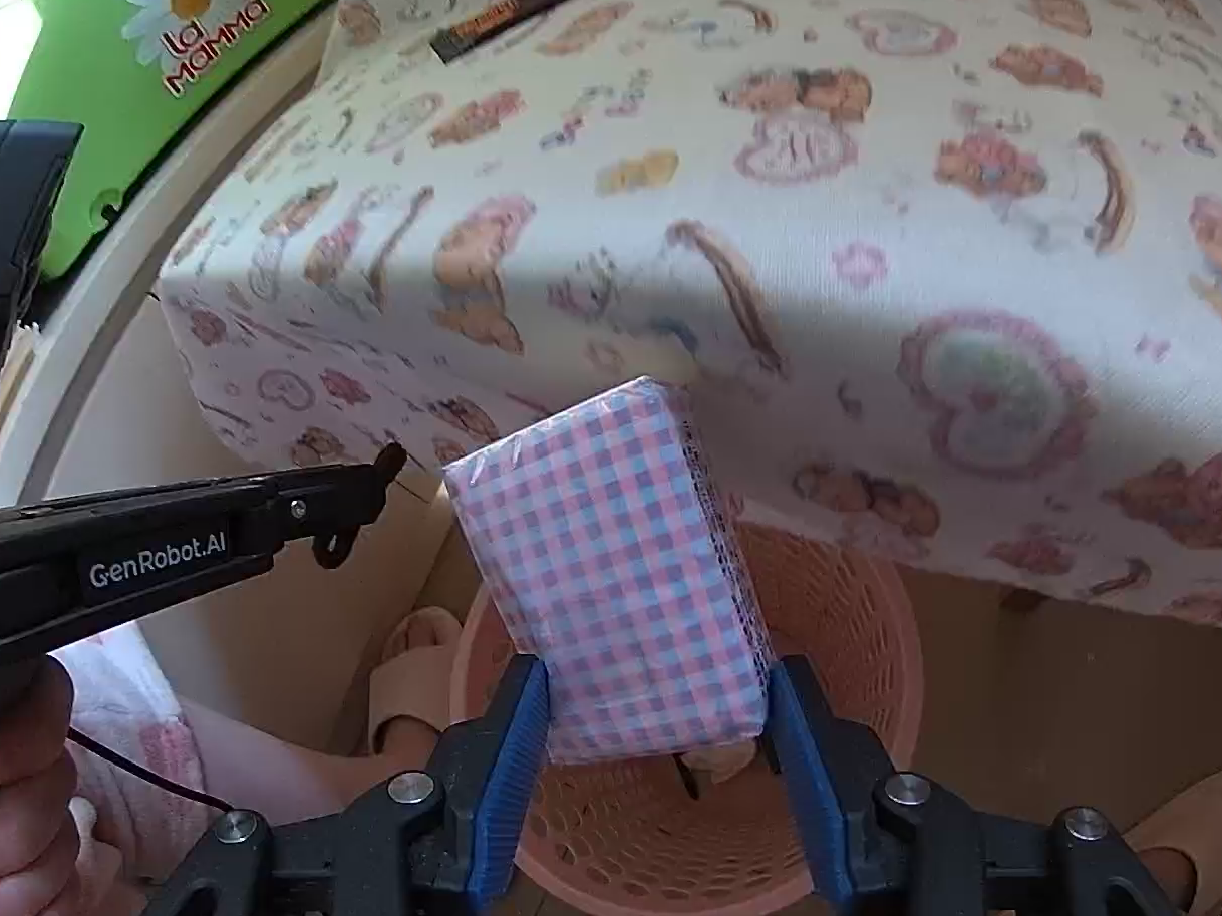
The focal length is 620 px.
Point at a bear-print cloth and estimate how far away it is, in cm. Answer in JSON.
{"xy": [1040, 249], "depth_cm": 8.7}
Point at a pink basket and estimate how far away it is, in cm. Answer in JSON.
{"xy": [617, 842], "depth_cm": 33.5}
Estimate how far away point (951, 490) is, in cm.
10.8
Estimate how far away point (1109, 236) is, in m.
0.084
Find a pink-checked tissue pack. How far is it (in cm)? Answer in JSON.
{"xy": [595, 525], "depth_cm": 11.3}
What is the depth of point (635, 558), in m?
0.114
